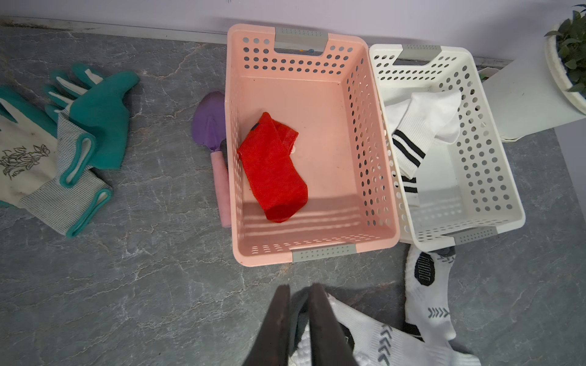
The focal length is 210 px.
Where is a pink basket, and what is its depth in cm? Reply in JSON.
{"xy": [316, 93], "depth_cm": 37.7}
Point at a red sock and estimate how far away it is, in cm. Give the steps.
Position in the image: (277, 186)
Opposite edges: (259, 119), (293, 214)
Apparent size = √((293 - 259)² + (214 - 119)²) = 101 px
Physical size ≈ 14.6 cm
Depth = focal length · physical size / apparent size = 210 · 14.6 / 101 = 30.4 cm
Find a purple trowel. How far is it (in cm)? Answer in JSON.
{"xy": [208, 127], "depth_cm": 30.4}
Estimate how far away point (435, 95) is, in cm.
38.7
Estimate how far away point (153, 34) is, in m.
0.348
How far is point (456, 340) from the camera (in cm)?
34.2
